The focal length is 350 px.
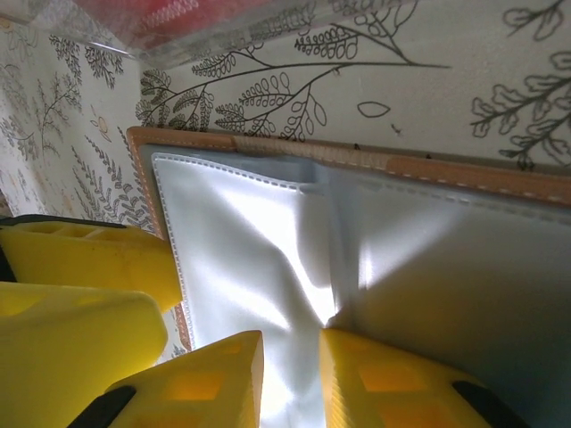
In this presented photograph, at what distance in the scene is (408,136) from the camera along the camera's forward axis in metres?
0.063

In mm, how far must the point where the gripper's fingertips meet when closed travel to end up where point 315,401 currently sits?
28

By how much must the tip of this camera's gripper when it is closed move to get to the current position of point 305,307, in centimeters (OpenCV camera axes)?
(0.3, -1.0, 0.0)

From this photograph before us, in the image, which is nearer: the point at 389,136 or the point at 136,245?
the point at 389,136

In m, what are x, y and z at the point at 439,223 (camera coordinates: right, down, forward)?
(0.027, 0.002, 0.063)

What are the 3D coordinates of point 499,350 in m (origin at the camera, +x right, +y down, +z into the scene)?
(0.039, 0.025, 0.064)

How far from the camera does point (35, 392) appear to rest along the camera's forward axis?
62mm

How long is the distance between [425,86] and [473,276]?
1.35 inches

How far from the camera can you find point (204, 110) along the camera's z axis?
0.100m

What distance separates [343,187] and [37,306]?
6.8 centimetres

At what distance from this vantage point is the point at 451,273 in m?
0.065

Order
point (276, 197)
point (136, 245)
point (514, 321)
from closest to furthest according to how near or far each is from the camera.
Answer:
1. point (514, 321)
2. point (276, 197)
3. point (136, 245)

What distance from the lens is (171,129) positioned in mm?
113

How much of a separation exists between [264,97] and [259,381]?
0.223 ft

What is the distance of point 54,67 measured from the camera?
167mm

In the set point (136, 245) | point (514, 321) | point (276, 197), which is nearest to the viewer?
point (514, 321)

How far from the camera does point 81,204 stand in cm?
22.6

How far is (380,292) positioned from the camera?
0.252ft

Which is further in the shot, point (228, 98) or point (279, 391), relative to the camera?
point (279, 391)

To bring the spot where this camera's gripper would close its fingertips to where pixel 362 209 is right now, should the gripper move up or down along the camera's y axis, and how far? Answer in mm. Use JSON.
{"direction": "up", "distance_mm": 37}

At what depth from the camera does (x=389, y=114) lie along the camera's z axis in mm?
64

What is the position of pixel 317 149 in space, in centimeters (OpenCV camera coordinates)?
(0.6, -1.4, 7.7)

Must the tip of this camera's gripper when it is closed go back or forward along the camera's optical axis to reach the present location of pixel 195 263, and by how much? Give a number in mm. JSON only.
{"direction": "forward", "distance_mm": 27}

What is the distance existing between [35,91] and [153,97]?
0.458 ft

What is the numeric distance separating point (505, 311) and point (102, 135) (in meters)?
0.166
